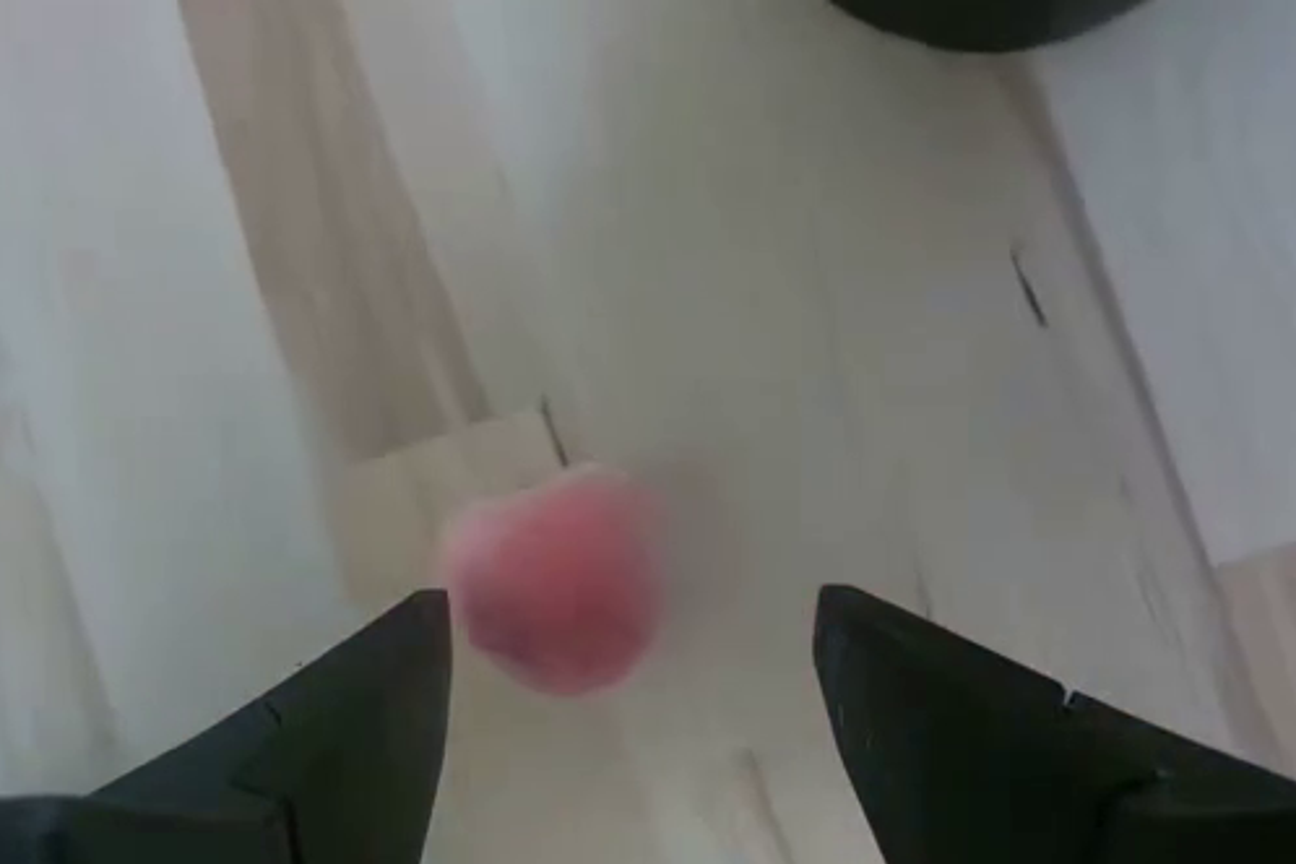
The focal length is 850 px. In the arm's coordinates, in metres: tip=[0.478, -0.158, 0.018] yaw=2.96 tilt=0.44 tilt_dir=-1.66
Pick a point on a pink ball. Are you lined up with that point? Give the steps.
Pink ball: at (547, 571)
Where the gripper would land: (629, 604)
Error right in the picture ~ -0.013 m
Error up in the picture ~ 0.005 m
Picture right, in the arm's axes = (cos(yaw), sin(yaw)) = (cos(2.96), sin(2.96)) = (-0.984, 0.181)
Picture up, in the arm's axes = (-sin(yaw), cos(yaw)) = (-0.181, -0.984)
Move = error right * picture right + error up * picture up = -0.013 * (-0.984, 0.181) + 0.005 * (-0.181, -0.984) = (0.012, -0.007) m
Target = tip + move = (0.478, -0.158) + (0.012, -0.007) = (0.490, -0.165) m
Length of the move = sqrt(0.012**2 + (-0.007)**2) = 0.014 m
Lined up (within 0.02 m)? 0.014 < 0.02, so yes
